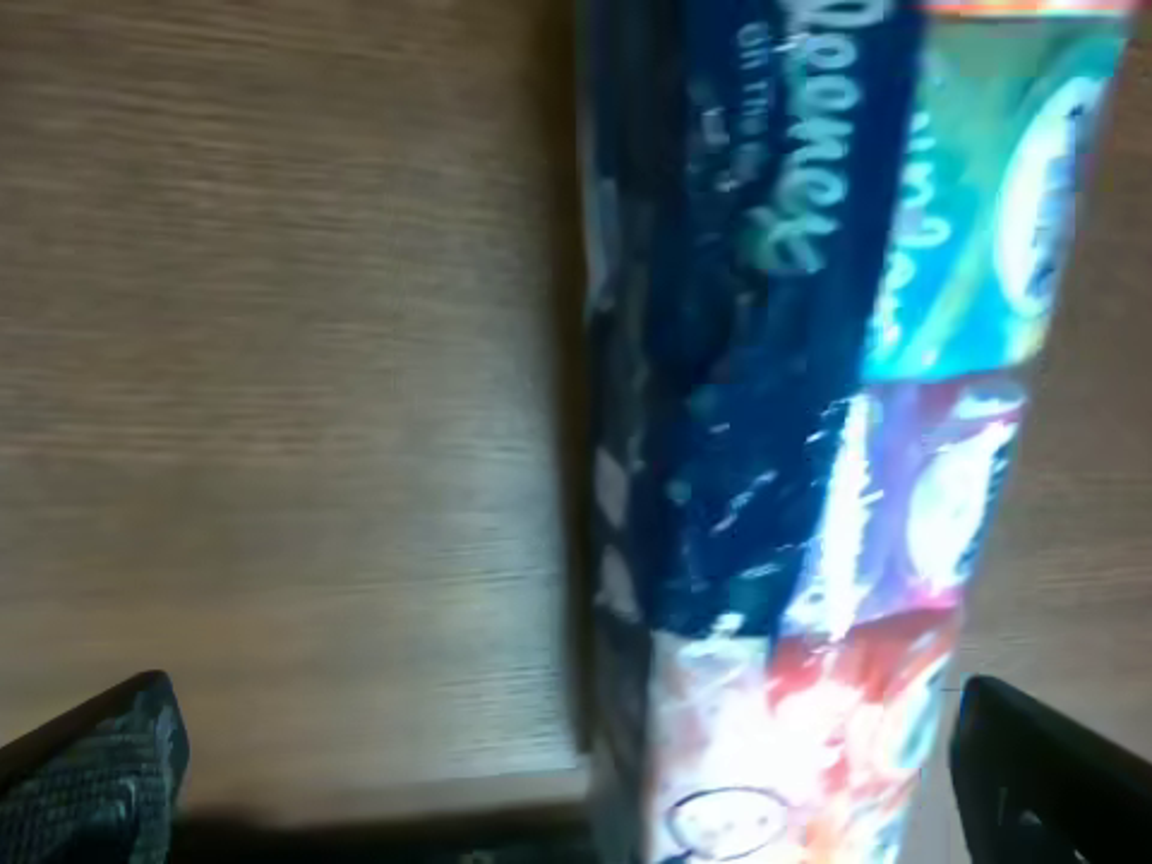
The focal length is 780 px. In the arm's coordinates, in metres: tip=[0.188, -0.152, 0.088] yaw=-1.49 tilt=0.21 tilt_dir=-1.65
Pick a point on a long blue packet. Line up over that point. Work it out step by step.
Long blue packet: pixel (817, 411)
Going straight down, the gripper lands at: (482, 393)
Error right in the image ≈ 0.048 m
Error up in the image ≈ 0.020 m (measured parallel to the ground, though from here the point appears below the landing spot)
Image right, in the arm's axes = (cos(yaw), sin(yaw)) = (cos(-1.49), sin(-1.49)) = (0.081, -0.997)
Image up, in the arm's axes = (-sin(yaw), cos(yaw)) = (0.997, 0.081)
Move = error right × image right + error up × image up = 0.048 × (0.081, -0.997) + 0.020 × (0.997, 0.081) = (0.024, -0.046) m
Goal = tip + move = (0.188, -0.152) + (0.024, -0.046) = (0.212, -0.198) m
Distance to move = √(0.024² + (-0.046)²) = 0.052 m
Already lined up (within 0.02 m)? 0.052 ≥ 0.02, so no
